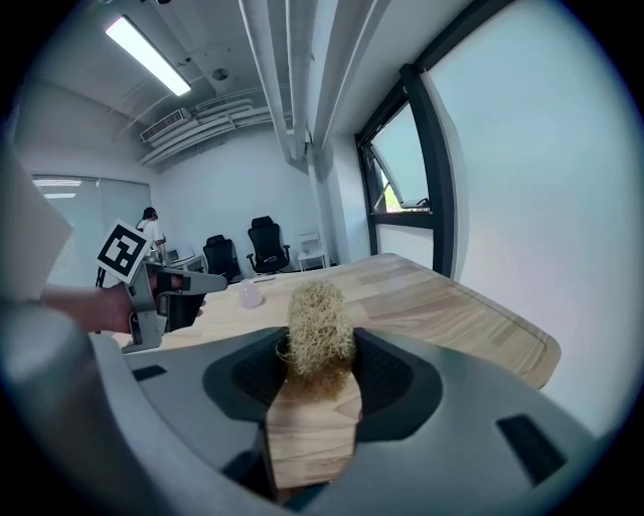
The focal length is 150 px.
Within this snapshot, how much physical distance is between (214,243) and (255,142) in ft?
6.270

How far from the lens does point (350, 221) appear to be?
1.552 m

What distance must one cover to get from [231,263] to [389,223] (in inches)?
96.63

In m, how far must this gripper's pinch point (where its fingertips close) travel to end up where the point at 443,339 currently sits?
0.291

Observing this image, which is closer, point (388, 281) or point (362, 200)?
point (388, 281)

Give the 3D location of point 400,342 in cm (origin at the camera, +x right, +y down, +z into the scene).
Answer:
(3.8, 4.2, 6.3)

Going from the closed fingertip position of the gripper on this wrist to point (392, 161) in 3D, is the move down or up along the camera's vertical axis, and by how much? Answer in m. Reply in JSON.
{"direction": "up", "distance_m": 0.944}

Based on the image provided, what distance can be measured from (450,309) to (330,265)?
84.95 inches

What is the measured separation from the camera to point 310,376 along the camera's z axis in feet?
0.238

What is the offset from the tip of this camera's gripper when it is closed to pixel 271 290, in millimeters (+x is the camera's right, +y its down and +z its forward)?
(-206, 93, 487)

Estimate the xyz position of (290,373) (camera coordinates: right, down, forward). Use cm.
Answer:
(-2.0, 7.1, 7.6)

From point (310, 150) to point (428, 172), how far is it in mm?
1810

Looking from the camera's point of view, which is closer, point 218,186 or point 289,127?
point 289,127

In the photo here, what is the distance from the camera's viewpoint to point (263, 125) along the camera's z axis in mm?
2106

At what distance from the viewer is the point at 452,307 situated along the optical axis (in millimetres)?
296

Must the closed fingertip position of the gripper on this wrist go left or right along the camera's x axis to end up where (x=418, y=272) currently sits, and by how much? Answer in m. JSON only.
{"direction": "right", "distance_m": 0.366}

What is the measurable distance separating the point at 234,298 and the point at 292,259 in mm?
2101

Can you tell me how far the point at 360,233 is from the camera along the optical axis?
159.5 cm

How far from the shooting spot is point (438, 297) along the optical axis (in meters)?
0.349

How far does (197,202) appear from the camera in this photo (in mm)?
2250

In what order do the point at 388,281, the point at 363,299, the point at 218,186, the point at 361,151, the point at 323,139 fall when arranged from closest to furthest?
the point at 363,299
the point at 388,281
the point at 361,151
the point at 323,139
the point at 218,186

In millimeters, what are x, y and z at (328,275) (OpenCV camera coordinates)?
(24, 88, 650)

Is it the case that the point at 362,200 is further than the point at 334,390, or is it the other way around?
the point at 362,200

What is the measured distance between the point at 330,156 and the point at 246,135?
184.4 cm

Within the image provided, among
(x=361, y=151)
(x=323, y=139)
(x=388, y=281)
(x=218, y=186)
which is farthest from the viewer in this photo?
(x=218, y=186)

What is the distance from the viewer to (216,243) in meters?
2.324

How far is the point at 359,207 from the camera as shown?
1530mm
